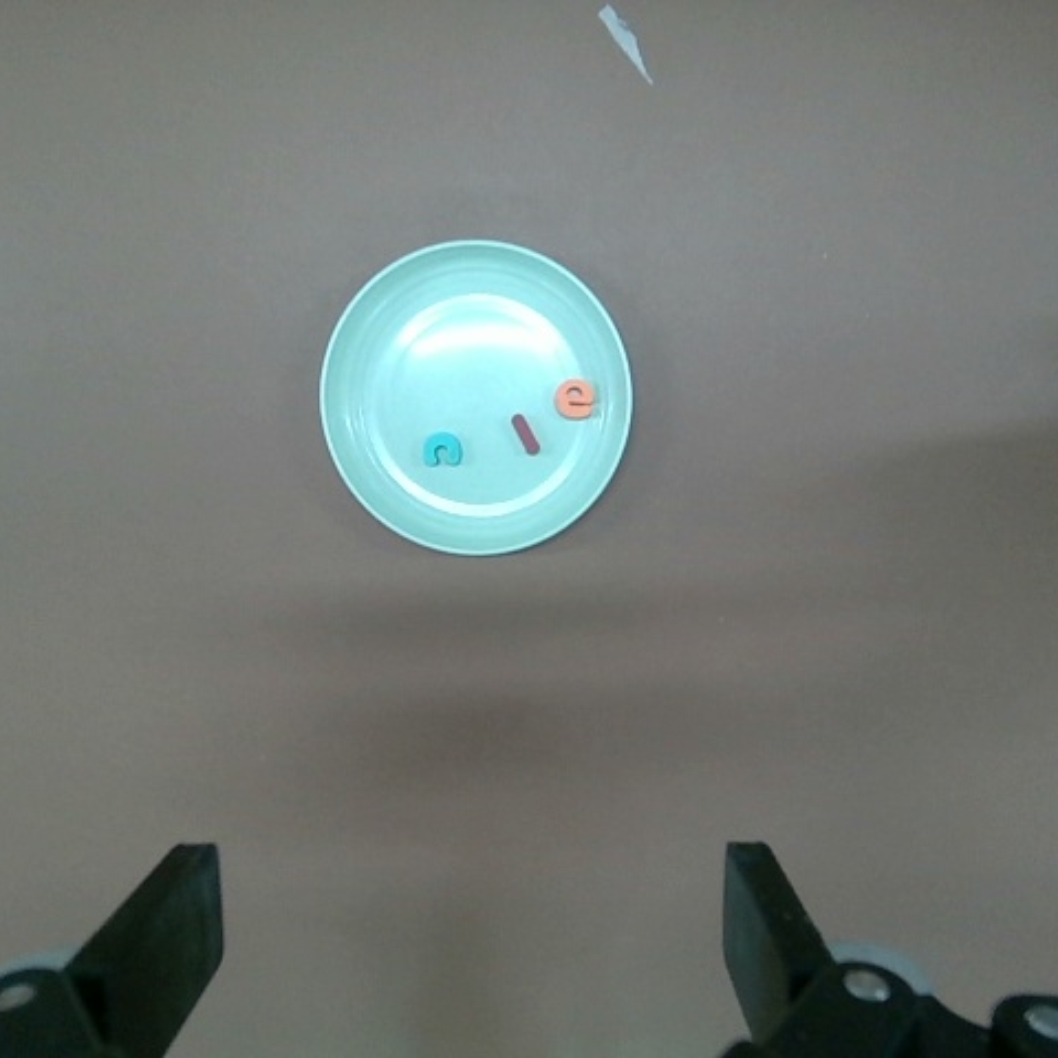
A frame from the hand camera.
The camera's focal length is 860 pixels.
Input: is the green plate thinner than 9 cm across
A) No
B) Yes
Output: A
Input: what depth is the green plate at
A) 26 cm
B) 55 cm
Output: B
